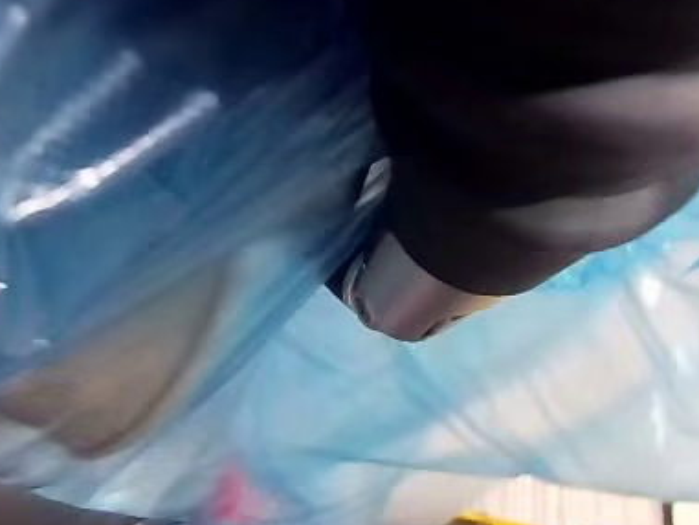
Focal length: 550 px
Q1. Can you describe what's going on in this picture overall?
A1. The view is a blurry close-up filled mostly with shiny, see-through blue plastic. A dark, rounded object with a greyish tip reaches in from the upper right. Along the bottom there are hints of pink, yellow and a pale surface.

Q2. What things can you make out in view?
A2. Translucent blue plastic, a dark object with a greyish tip, a tan patch, a pink spot, a bit of yellow

Q3. I need to know which is nearer the camera, the blue bag seen at (13, 147) or the spot at (68, 397).
A3. The blue bag seen at (13, 147).

